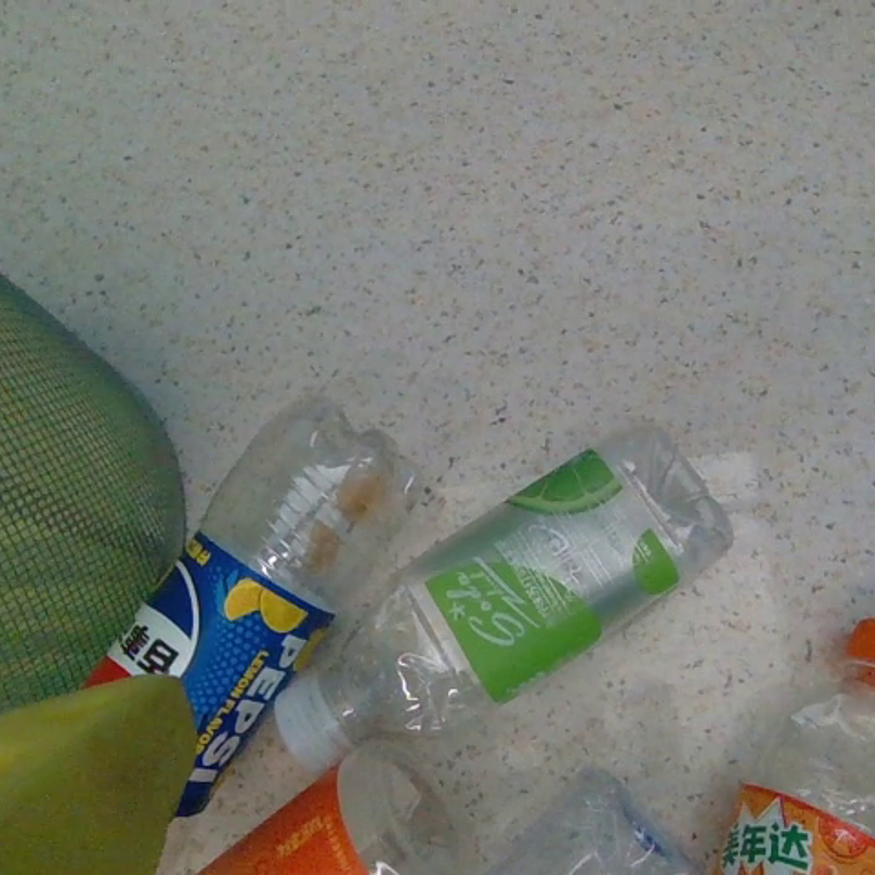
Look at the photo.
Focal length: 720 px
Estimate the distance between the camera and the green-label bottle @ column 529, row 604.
224 mm
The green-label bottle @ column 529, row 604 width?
54 mm
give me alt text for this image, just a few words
Plastic drink bottles on a speckled surface
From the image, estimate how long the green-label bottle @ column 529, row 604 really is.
161 mm
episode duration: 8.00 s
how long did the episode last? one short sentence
The episode lasted 8.00 s.
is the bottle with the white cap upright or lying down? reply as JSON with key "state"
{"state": "lying down"}
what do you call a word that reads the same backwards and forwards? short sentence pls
It's called a palindrome.
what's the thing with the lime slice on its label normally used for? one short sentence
It's normally used to hold a drink.
